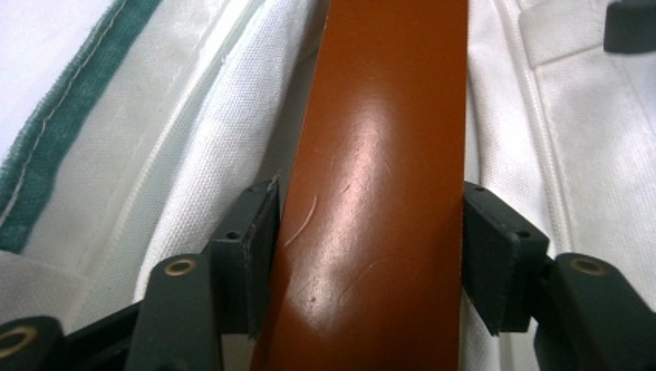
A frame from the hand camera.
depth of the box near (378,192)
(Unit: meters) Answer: 0.083 m
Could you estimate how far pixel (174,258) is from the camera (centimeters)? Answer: 6.9 cm
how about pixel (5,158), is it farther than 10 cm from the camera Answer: Yes
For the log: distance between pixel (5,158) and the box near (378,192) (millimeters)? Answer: 190 mm
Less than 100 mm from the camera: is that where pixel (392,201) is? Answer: Yes
